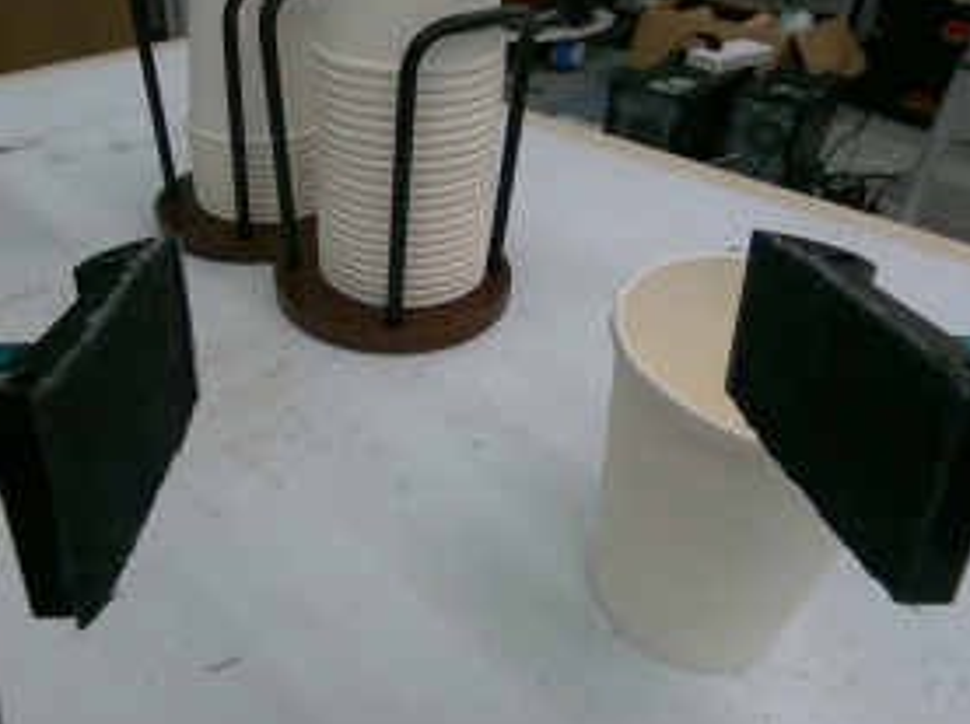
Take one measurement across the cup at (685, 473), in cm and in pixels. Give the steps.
Actual size ≈ 10.3 cm
Opposite edges: (624, 285), (746, 661)
Apparent size = √((746 − 624)² + (661 − 285)²) = 395 px
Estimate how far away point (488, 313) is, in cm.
32.3
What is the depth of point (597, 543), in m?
0.210
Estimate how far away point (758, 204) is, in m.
0.437
